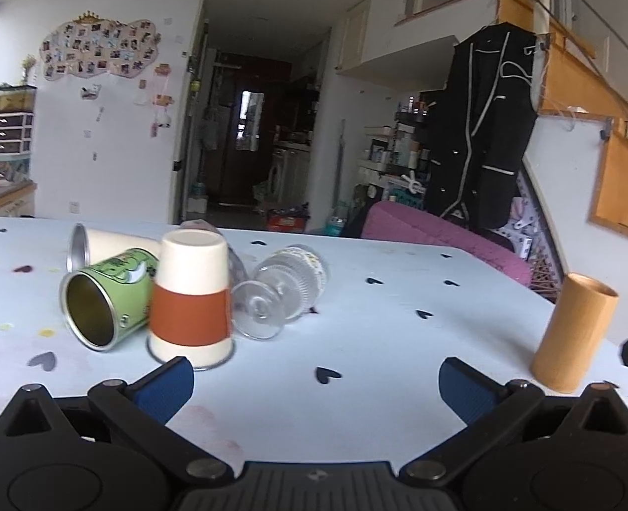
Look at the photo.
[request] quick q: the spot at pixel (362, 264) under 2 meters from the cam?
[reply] yes
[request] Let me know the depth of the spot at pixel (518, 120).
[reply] 0.87 meters
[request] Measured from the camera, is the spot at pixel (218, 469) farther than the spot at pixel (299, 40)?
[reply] no
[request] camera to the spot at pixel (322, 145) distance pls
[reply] 2.57 meters
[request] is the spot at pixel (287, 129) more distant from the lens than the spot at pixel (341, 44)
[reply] yes
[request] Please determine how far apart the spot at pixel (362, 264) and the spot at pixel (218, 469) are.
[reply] 0.59 meters
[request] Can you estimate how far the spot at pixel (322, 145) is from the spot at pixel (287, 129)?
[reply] 2.01 meters
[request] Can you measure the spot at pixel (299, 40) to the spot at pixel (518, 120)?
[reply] 2.92 meters
